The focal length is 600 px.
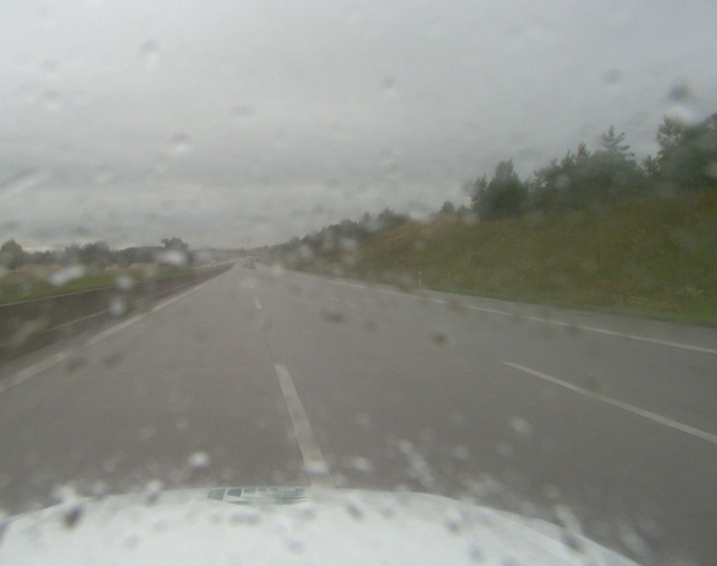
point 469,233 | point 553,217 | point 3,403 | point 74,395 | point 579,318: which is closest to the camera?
point 3,403

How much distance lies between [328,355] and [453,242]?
51.8 meters

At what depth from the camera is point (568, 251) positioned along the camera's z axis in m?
34.6

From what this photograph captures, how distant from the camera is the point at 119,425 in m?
5.49

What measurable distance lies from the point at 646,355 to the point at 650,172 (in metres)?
38.6

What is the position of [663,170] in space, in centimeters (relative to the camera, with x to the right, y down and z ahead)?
(1851, -704, 4151)

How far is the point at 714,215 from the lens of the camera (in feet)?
94.0

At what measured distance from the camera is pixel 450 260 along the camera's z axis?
2017 inches

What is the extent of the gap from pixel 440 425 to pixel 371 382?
2.29 meters

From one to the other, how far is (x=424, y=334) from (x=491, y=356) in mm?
2796

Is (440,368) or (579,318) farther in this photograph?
(579,318)

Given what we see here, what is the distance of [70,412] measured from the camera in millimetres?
5853

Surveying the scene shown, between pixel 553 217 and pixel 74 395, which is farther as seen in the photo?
pixel 553 217

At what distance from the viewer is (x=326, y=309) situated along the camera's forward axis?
65.3 feet

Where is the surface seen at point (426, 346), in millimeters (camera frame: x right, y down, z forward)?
(1115, 1139, 11451)

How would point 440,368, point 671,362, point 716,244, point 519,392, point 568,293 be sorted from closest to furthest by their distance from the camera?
point 519,392 < point 440,368 < point 671,362 < point 568,293 < point 716,244

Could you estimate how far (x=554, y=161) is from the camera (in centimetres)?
5654

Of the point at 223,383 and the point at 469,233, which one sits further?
the point at 469,233

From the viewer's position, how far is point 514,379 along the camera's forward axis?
832 cm

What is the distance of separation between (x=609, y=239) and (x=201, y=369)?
2877cm

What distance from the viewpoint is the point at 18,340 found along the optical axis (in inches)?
376

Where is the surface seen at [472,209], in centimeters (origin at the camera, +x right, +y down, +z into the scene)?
(1324, -908, 7776)

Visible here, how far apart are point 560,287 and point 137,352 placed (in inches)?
897
